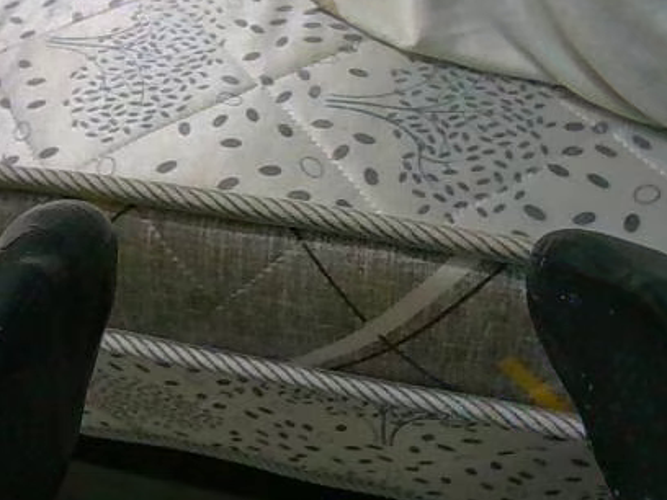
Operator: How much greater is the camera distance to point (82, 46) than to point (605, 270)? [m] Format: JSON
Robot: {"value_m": 0.24}
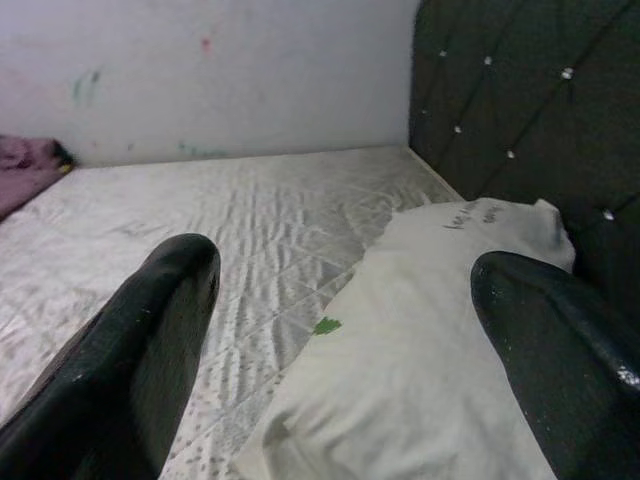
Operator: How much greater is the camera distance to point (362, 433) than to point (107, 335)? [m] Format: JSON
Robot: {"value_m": 0.34}
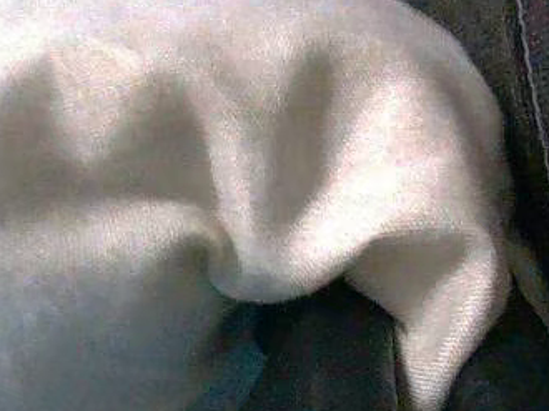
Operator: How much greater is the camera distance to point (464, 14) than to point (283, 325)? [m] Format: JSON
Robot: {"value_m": 0.03}
